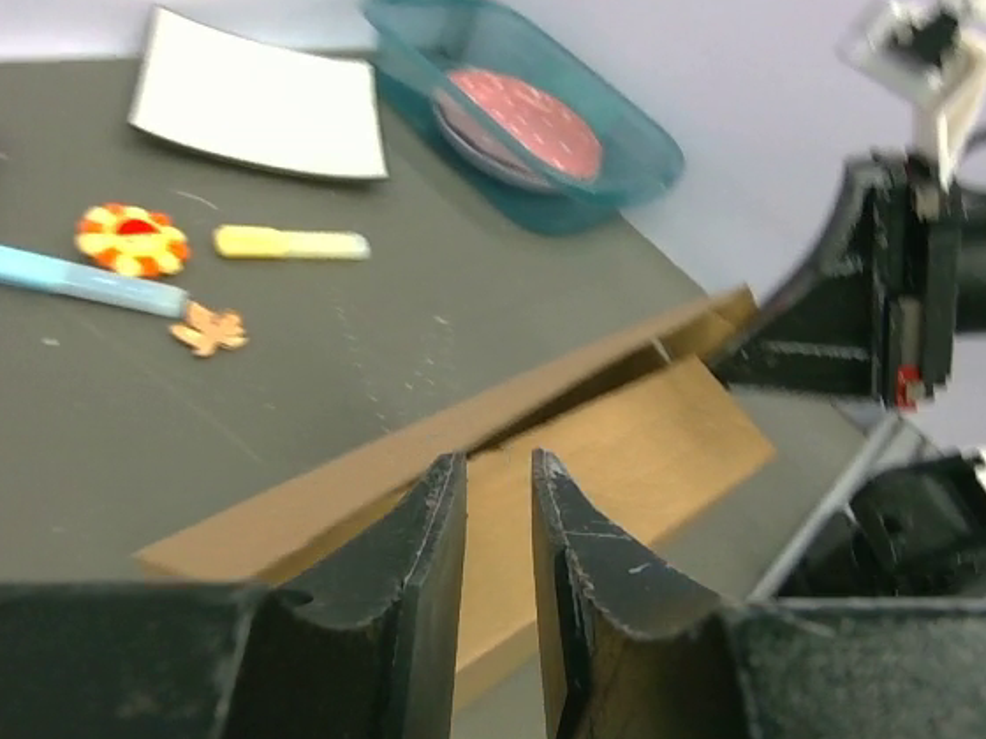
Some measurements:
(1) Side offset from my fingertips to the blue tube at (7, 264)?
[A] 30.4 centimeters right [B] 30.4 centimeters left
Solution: B
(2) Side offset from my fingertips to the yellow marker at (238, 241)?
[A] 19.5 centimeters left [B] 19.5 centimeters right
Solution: A
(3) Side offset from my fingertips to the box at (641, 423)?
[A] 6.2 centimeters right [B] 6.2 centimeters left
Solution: A
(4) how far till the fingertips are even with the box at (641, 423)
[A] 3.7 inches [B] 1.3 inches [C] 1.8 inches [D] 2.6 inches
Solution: A
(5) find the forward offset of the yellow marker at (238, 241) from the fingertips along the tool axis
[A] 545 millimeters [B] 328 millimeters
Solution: B
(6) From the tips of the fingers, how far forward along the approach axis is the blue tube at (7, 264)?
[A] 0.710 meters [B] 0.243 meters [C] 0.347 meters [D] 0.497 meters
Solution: B
